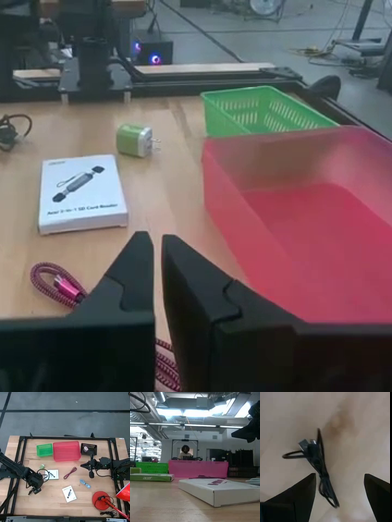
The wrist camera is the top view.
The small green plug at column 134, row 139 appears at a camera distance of 43.7 cm.
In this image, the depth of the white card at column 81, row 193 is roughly 34.8 cm.
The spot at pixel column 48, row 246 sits 30.3 cm from the camera.
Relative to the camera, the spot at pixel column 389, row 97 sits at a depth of 327.9 cm.
